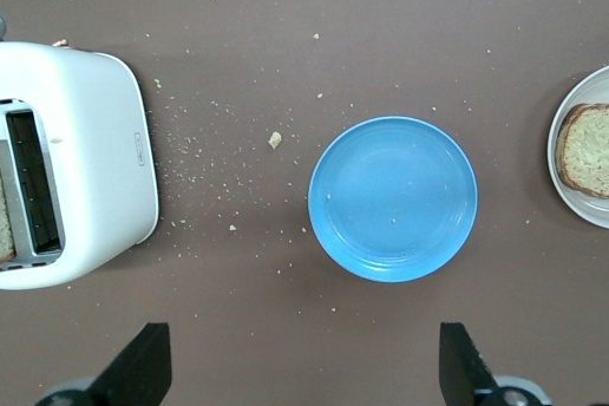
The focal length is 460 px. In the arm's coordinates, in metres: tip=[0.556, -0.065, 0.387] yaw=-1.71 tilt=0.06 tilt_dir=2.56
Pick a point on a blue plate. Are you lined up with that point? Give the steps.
Blue plate: at (393, 195)
Spot straight below the gripper: (336, 165)
Offset right in the image ≈ 0.068 m
Offset up in the image ≈ -0.038 m
Image right, in the arm's axes = (cos(yaw), sin(yaw)) = (cos(-1.71), sin(-1.71)) = (-0.139, -0.990)
Image up, in the arm's axes = (-sin(yaw), cos(yaw)) = (0.990, -0.139)
Move = offset right × image right + offset up × image up = 0.068 × (-0.139, -0.990) + (-0.038) × (0.990, -0.139) = (-0.047, -0.062) m
Target = tip + move = (0.556, -0.065) + (-0.047, -0.062) = (0.509, -0.127) m
Length of the move = √((-0.047)² + (-0.062)²) = 0.078 m
Lined up (within 0.02 m)? 0.078 ≥ 0.02, so no
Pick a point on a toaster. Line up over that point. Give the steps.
Toaster: at (60, 112)
Spot straight below the gripper: (336, 165)
Offset right in the image ≈ -0.231 m
Offset up in the image ≈ 0.073 m
Image right, in the arm's axes = (cos(yaw), sin(yaw)) = (cos(-1.71), sin(-1.71)) = (-0.139, -0.990)
Image up, in the arm's axes = (-sin(yaw), cos(yaw)) = (0.990, -0.139)
Move = offset right × image right + offset up × image up = -0.231 × (-0.139, -0.990) + 0.073 × (0.990, -0.139) = (0.104, 0.219) m
Target = tip + move = (0.556, -0.065) + (0.104, 0.219) = (0.660, 0.154) m
Length of the move = √(0.104² + 0.219²) = 0.242 m
Lined up before the move (within 0.02 m)? 0.242 ≥ 0.02, so no
